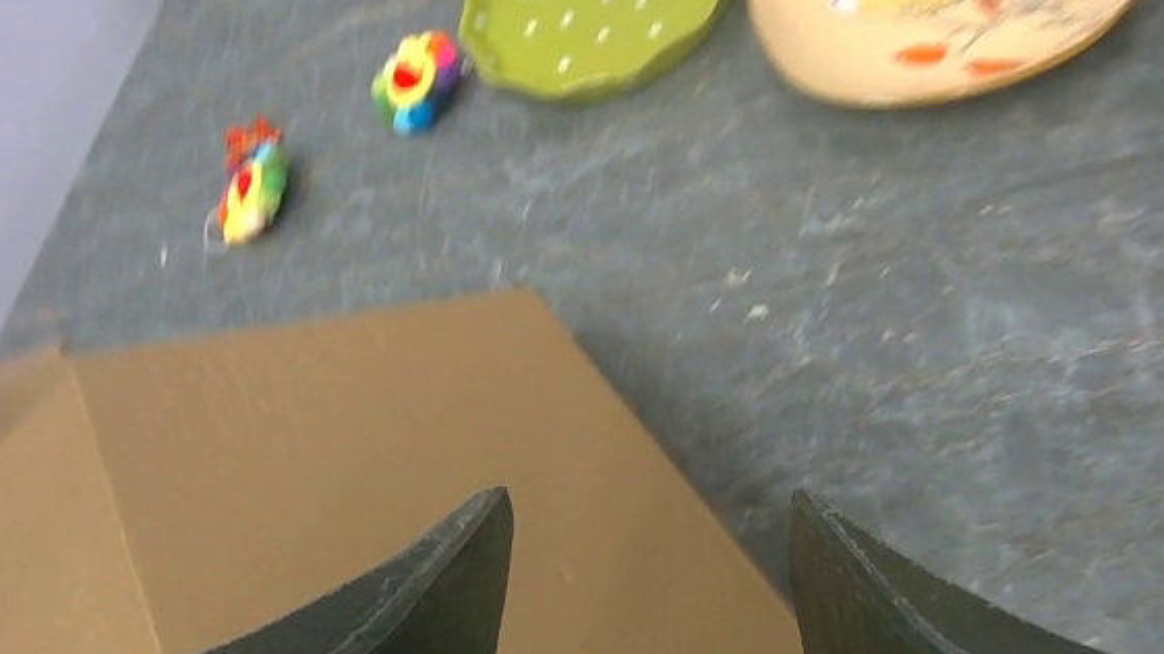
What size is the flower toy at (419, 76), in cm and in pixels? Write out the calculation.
Actual span ≈ 7.0 cm
Endpoints: (387, 126), (446, 38)
Span in pixels = √((446 − 387)² + (126 − 38)²) = 106 px
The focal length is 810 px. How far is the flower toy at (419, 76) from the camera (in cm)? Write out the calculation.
Depth = focal length × actual span ÷ span in pixels = 810 × 7.0 ÷ 106 = 53.5 cm
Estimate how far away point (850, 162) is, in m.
0.417
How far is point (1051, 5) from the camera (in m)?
0.397
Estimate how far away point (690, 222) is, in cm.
43.7
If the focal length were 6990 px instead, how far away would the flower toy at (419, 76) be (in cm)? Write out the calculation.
Depth = focal length × actual span ÷ span in pixels = 6990 × 7.0 ÷ 106 = 461.6 cm
